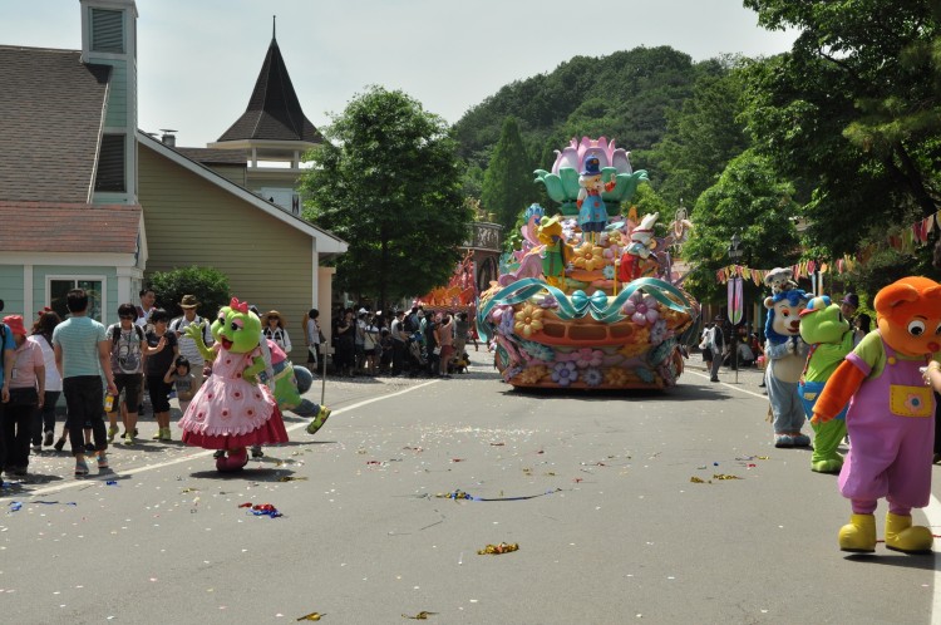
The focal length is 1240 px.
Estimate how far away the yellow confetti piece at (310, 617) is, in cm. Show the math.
Endpoints: (298, 617), (322, 617)
Actual size ≈ 11.5 cm
Apparent size = 322 - 298 = 24 px
Distance = focal length · actual size / apparent size = 1240 · 11.5 / 24 = 594.2 cm
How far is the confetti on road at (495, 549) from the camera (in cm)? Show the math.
Endpoints: (477, 552), (519, 547)
Actual size ≈ 26.0 cm
Apparent size = √((519 - 477)² + (552 - 547)²) = 42 px
Distance = focal length · actual size / apparent size = 1240 · 26.0 / 42 = 767.6 cm
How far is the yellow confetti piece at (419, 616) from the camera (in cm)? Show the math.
Endpoints: (401, 616), (436, 614)
Actual size ≈ 16.7 cm
Apparent size = √((436 - 401)² + (616 - 614)²) = 35 px
Distance = focal length · actual size / apparent size = 1240 · 16.7 / 35 = 591.7 cm
